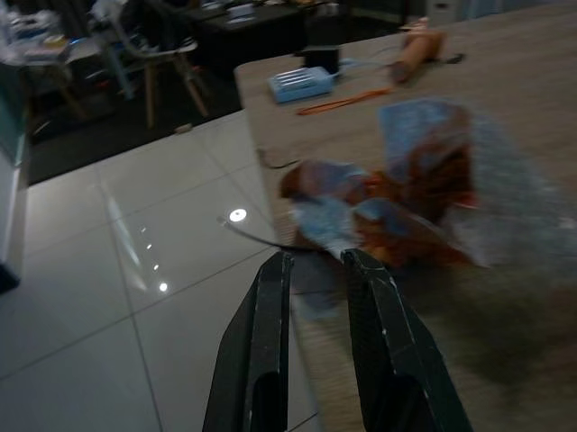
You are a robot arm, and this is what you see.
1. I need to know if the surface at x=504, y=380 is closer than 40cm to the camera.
Yes.
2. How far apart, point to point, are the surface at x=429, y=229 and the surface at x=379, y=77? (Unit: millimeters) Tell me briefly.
The distance separating the surface at x=429, y=229 and the surface at x=379, y=77 is roughly 393mm.
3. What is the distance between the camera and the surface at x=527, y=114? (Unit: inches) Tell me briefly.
Along the camera's viewing axis, the surface at x=527, y=114 is 15.5in out.
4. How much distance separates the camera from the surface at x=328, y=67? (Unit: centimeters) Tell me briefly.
The surface at x=328, y=67 is at a depth of 54.6cm.
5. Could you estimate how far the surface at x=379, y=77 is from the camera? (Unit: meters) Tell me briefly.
From the lens, the surface at x=379, y=77 is about 0.537m away.
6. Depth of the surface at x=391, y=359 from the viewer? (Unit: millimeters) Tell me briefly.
Along the camera's viewing axis, the surface at x=391, y=359 is 67mm out.
